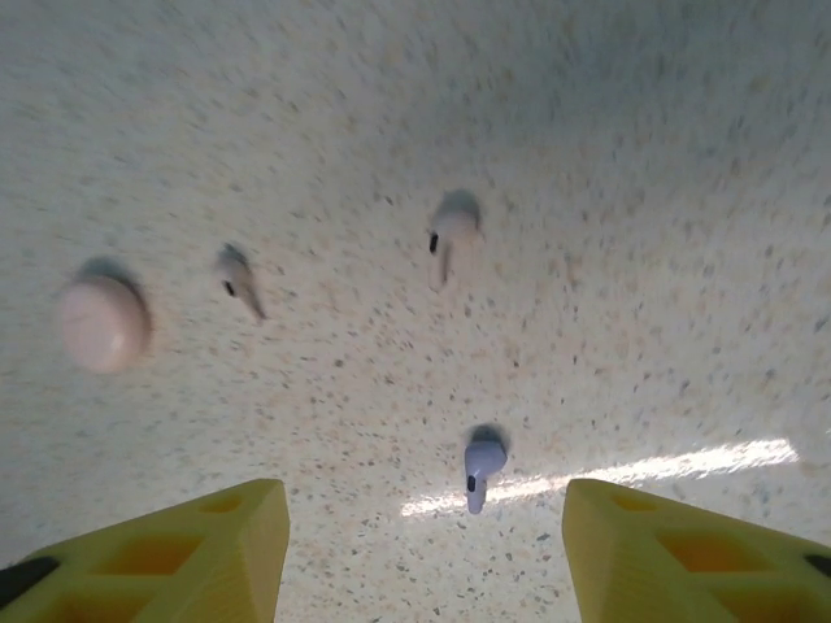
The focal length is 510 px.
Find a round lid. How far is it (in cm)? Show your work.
Position in the image: (101, 318)
Edge pixels: (93, 277), (113, 371)
Span in pixels = √((113 - 93)² + (371 - 277)²) = 96 px
Actual span ≈ 4.7 cm
Distance from the camera = focal length × actual span / span in pixels = 510 × 4.7 / 96 = 25.0 cm
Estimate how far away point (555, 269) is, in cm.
18.5
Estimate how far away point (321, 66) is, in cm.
20.2
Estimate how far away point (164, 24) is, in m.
0.224
